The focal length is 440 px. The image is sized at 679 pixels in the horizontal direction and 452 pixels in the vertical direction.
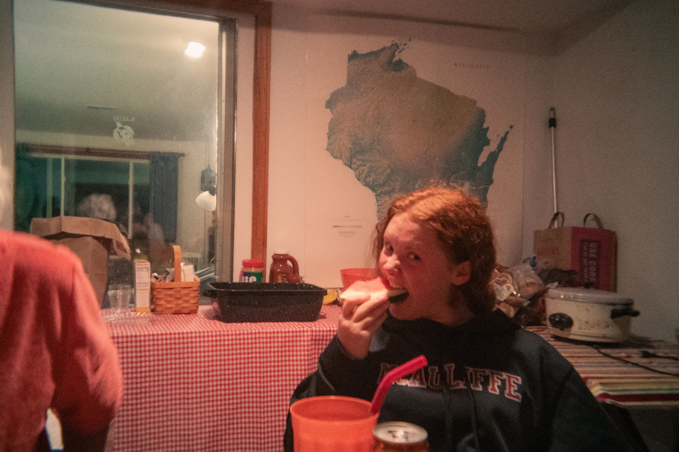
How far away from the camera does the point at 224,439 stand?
1.61 meters

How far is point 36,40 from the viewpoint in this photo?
2.06 metres

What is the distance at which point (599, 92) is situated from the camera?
245cm

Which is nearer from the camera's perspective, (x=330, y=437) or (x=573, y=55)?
(x=330, y=437)

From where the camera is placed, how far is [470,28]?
2628 millimetres

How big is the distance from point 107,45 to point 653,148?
2.70 meters

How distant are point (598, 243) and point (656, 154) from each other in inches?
19.4

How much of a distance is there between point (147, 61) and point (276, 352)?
1.61 metres

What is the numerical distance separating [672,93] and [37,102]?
297cm

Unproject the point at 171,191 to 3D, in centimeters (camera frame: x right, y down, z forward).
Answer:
(-87, -18, 224)

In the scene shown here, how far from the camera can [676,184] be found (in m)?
2.01

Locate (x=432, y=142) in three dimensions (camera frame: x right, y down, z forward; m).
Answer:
(0.54, -0.48, 2.56)

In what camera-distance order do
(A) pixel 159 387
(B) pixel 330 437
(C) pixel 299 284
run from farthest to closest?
(C) pixel 299 284 > (A) pixel 159 387 > (B) pixel 330 437

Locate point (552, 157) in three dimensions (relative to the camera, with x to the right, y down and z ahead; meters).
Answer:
(1.30, -0.42, 2.73)

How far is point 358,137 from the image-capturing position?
8.03 ft

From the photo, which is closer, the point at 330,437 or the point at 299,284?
the point at 330,437

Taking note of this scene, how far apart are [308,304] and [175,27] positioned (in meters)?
1.59

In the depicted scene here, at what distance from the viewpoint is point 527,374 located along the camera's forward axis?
1.00 m

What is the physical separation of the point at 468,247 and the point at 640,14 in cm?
199

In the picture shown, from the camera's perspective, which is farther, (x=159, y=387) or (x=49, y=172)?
(x=49, y=172)

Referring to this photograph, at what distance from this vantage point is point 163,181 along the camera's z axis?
2.21 m

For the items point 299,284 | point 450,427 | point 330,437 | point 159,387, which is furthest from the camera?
point 299,284

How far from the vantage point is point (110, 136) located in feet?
7.03
